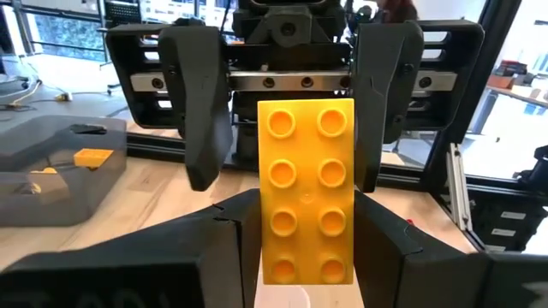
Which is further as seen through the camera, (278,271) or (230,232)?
(278,271)

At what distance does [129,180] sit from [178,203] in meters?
0.109

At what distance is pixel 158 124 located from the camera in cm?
17.4

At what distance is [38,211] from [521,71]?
438.5 centimetres

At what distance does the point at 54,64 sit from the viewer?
4.044m

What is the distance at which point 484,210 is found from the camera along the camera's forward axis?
556 mm

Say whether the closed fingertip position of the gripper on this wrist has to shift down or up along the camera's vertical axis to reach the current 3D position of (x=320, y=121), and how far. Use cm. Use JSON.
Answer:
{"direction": "up", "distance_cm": 3.1}

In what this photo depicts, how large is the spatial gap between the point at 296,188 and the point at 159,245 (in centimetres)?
5.6

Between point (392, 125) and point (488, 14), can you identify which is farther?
point (488, 14)

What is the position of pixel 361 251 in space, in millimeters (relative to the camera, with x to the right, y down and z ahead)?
(26, 29, 84)

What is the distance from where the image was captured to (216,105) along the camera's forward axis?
11.9cm

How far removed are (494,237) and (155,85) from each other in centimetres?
70.4

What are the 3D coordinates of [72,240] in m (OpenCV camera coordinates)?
(-0.247, 0.102, 0.331)

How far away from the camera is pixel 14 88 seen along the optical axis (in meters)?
3.129

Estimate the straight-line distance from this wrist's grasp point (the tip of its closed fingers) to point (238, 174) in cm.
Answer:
42.5

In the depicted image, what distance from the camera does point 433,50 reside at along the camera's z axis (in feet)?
0.493

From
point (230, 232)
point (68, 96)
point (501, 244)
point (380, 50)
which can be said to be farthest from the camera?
point (68, 96)

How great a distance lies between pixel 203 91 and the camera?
4.77 inches

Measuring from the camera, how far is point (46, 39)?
415.3 centimetres

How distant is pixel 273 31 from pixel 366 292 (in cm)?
12.7

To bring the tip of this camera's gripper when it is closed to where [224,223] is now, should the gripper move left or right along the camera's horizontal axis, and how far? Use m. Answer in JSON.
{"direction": "left", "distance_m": 0.023}

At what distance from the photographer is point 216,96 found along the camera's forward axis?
0.121 metres

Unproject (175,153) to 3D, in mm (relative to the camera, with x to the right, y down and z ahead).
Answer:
(-197, -5, 537)

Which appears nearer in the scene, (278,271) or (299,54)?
(278,271)

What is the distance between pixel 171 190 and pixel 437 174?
0.490 m

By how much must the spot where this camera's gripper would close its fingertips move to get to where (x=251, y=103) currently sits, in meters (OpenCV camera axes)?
(-0.025, -0.050, 0.054)

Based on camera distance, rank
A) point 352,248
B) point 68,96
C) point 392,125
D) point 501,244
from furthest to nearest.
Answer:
point 68,96 > point 501,244 > point 392,125 > point 352,248
